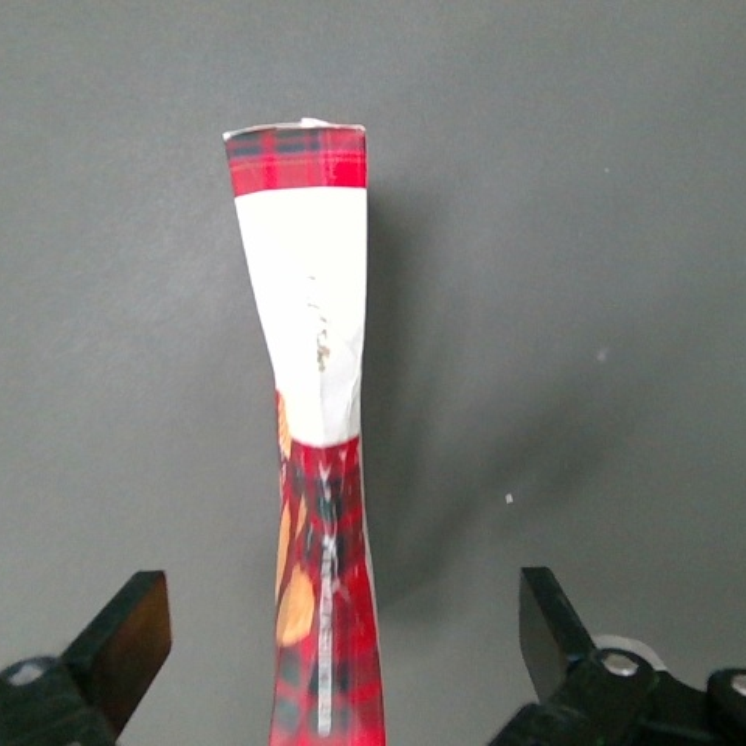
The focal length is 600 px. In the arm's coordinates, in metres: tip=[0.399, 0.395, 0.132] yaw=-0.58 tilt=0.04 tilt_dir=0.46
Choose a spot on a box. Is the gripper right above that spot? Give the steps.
Box: pixel (317, 467)
Going straight down, the gripper lands at: (343, 532)
Gap right in the image ≈ -0.008 m
Gap up in the image ≈ 0.023 m
Image right, in the arm's axes = (cos(yaw), sin(yaw)) = (cos(-0.58), sin(-0.58)) = (0.836, -0.548)
Image up, in the arm's axes = (-sin(yaw), cos(yaw)) = (0.548, 0.836)
Move = gap right · image right + gap up · image up = -0.008 · (0.836, -0.548) + 0.023 · (0.548, 0.836) = (0.006, 0.024) m
New position = tip + move = (0.399, 0.395) + (0.006, 0.024) = (0.405, 0.419) m
Distance to move = √(0.006² + 0.024²) = 0.025 m
Lined up (within 0.02 m)? 0.025 ≥ 0.02, so no
